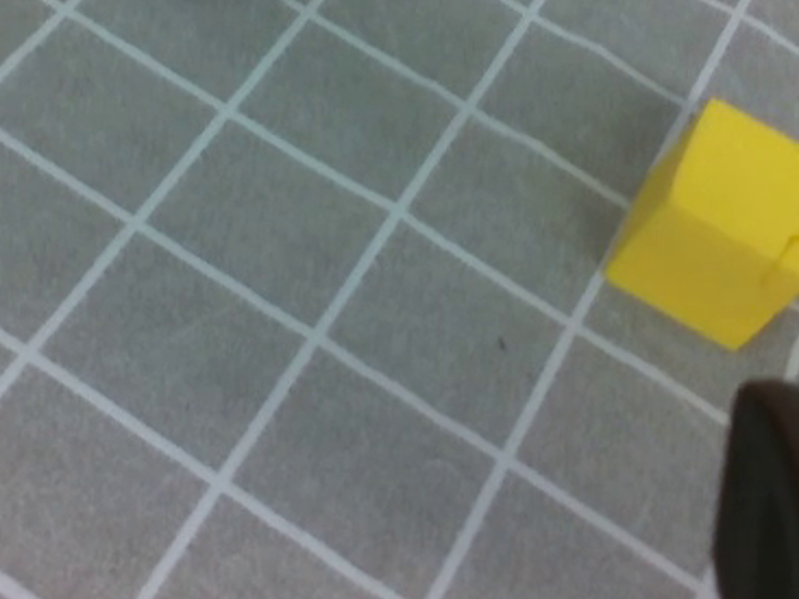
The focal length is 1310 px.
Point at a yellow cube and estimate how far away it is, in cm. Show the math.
Position in the image: (728, 223)
Endpoints: (684, 322), (778, 133)
Apparent span = √((778 - 684)² + (322 - 133)²) = 211 px
Actual span ≈ 4.9 cm
Distance from the camera = focal length · actual span / apparent span = 1310 · 4.9 / 211 = 30.4 cm
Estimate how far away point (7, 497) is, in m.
0.258
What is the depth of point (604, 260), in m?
0.314
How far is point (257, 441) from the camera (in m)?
0.274
